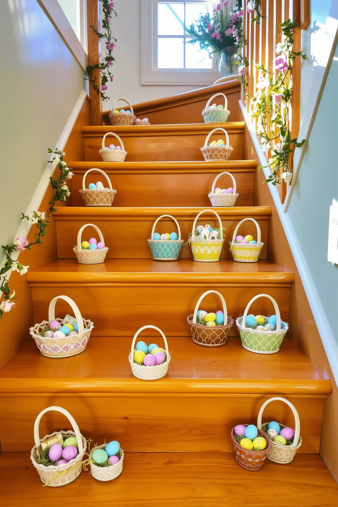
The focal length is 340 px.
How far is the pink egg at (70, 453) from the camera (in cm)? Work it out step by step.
Endpoints: (69, 445), (69, 460)
Physical size ≈ 3.9 cm
Size in pixels = 460 − 445 = 15 px
Depth = focal length × physical size ÷ size in pixels = 340 × 3.9 ÷ 15 = 88.4 cm
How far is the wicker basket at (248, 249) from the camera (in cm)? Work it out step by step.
Endpoints: (247, 217), (247, 262)
Physical size ≈ 19.0 cm
Size in pixels = 262 − 217 = 45 px
Depth = focal length × physical size ÷ size in pixels = 340 × 19.0 ÷ 45 = 143.6 cm
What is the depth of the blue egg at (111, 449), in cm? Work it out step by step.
Endpoints: (112, 440), (112, 455)
Physical size ≈ 3.9 cm
Size in pixels = 455 − 440 = 15 px
Depth = focal length × physical size ÷ size in pixels = 340 × 3.9 ÷ 15 = 88.4 cm
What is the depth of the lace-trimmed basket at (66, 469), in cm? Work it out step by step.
Endpoints: (57, 406), (57, 486)
Physical size ≈ 20.4 cm
Size in pixels = 486 − 406 = 80 px
Depth = focal length × physical size ÷ size in pixels = 340 × 20.4 ÷ 80 = 86.7 cm
